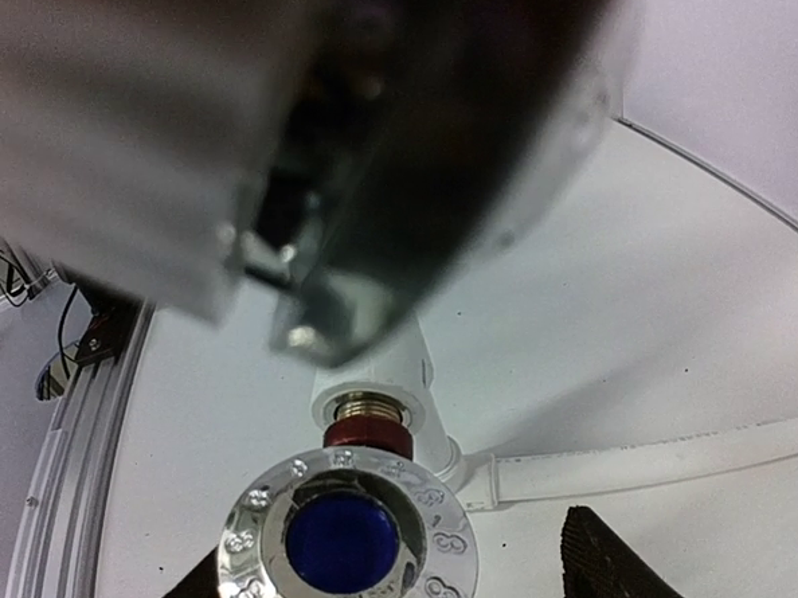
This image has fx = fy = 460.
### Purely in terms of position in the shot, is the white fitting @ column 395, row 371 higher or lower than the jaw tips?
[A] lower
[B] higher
B

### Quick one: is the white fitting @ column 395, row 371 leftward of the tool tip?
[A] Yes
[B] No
A

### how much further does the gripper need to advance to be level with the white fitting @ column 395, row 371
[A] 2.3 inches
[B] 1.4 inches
A

